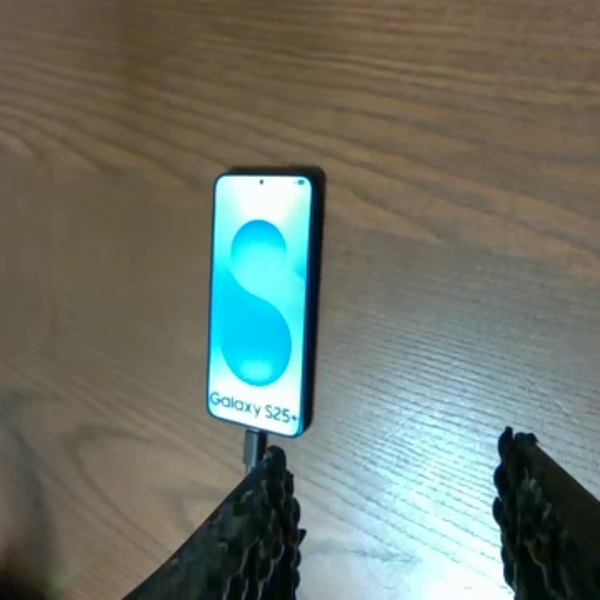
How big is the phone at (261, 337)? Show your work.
True size ≈ 16.0 cm
Edge pixels: (257, 429), (269, 169)
Apparent size = √((269 - 257)² + (429 - 169)²) = 260 px
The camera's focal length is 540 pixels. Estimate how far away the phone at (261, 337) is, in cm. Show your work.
Depth = focal length × true size / apparent size = 540 × 16.0 / 260 = 33.2 cm
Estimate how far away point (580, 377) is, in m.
0.264
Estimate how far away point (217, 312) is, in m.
0.345
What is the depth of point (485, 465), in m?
0.286
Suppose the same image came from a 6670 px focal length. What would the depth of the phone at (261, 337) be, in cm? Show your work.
Depth = focal length × true size / apparent size = 6670 × 16.0 / 260 = 410.5 cm
